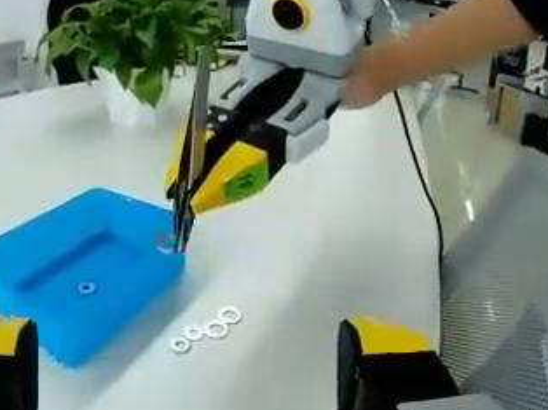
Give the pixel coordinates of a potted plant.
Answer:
(145, 44)

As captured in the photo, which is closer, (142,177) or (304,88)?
(304,88)

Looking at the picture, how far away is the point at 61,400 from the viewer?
184mm

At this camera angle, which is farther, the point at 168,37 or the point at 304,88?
the point at 168,37

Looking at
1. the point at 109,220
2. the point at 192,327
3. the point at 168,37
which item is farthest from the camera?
the point at 168,37

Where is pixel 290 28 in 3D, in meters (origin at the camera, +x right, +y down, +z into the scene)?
(0.015, -0.112, 0.220)

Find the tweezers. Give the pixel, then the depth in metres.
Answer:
(194, 149), 0.190 metres

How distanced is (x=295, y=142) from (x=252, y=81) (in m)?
0.066

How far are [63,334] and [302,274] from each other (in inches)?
8.93

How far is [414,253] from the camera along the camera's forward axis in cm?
40.9

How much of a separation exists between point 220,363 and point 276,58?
0.724 feet

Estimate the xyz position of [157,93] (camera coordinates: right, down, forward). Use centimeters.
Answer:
(-21.5, -21.1, 64.6)

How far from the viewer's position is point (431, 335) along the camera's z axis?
0.952 ft

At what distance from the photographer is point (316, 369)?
0.253 metres

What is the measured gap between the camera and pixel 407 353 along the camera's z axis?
0.094 m

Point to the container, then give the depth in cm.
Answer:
(77,267), 30.4 cm

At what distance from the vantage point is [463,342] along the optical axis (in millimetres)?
302

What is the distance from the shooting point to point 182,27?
61.9 centimetres

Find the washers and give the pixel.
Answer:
[205,334]

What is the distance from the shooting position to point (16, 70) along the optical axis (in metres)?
2.116

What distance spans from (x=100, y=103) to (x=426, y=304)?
0.934 meters
